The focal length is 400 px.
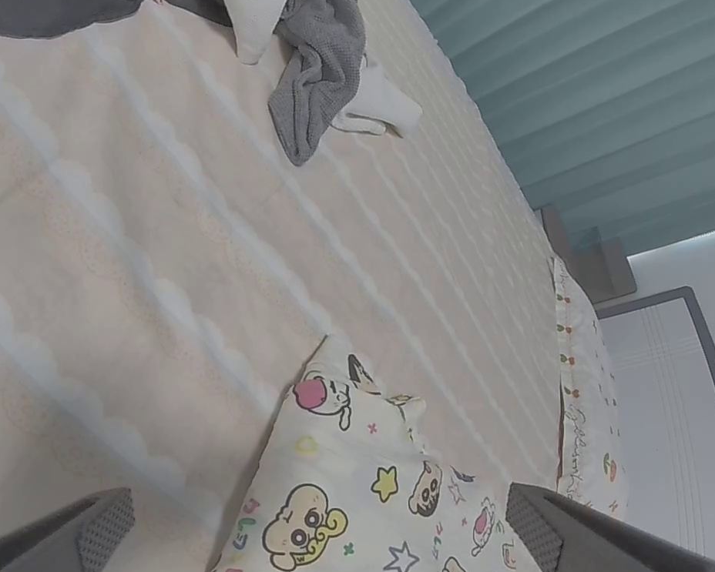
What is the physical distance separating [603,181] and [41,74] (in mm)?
1737

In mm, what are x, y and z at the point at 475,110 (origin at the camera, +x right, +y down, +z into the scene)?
(341, -498, 1075)

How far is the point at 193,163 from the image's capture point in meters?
0.25

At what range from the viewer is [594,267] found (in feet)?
5.12

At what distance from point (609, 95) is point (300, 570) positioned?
5.284ft

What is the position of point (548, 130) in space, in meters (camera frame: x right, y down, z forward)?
(0.712, -0.575, 1.370)

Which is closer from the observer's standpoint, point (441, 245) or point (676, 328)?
point (441, 245)

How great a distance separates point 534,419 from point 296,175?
0.60 metres

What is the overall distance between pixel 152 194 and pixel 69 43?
0.12 m

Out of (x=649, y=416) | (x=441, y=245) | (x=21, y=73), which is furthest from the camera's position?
(x=649, y=416)

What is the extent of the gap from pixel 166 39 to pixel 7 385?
10.34 inches

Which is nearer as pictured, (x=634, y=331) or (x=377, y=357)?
(x=377, y=357)

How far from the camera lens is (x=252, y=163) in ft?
0.95

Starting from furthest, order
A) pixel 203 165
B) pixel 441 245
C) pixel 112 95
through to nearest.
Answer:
1. pixel 441 245
2. pixel 203 165
3. pixel 112 95

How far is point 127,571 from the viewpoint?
139mm

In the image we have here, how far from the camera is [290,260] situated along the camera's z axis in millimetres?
291

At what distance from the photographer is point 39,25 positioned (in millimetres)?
168

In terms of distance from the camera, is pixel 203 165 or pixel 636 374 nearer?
pixel 203 165

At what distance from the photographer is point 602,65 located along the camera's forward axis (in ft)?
3.78

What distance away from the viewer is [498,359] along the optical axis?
59.2cm

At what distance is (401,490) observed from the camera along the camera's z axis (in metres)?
0.24

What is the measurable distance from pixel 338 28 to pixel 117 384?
0.35 meters

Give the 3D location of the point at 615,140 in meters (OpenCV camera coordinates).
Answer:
(0.965, -0.540, 1.315)
